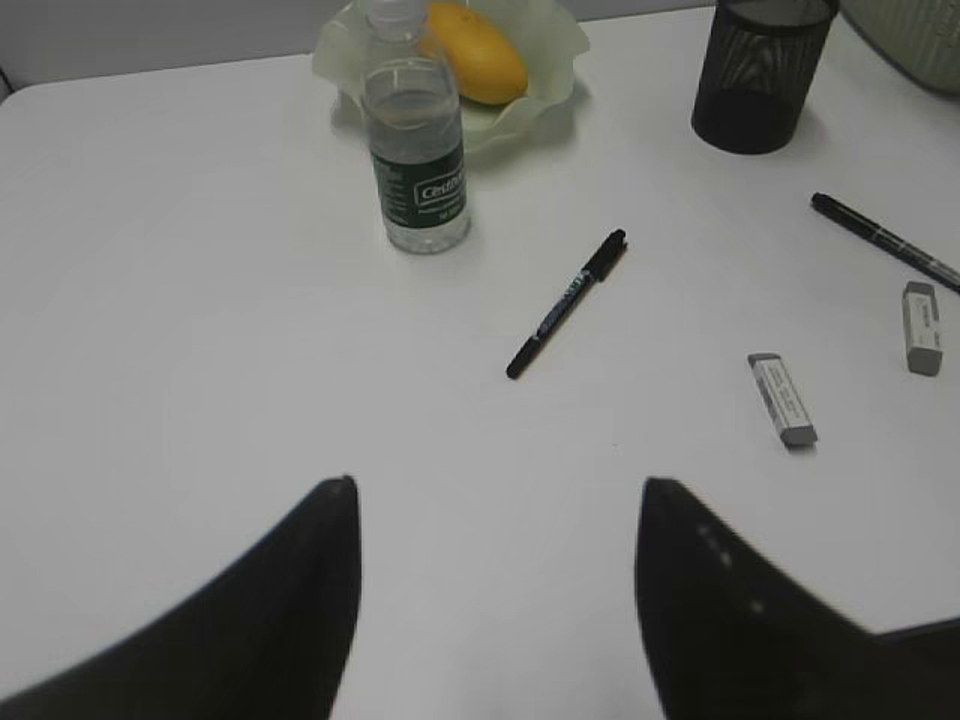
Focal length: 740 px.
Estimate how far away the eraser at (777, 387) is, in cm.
43.8
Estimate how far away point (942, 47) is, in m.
0.58
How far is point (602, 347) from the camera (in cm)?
44.9
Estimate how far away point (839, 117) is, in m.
0.59
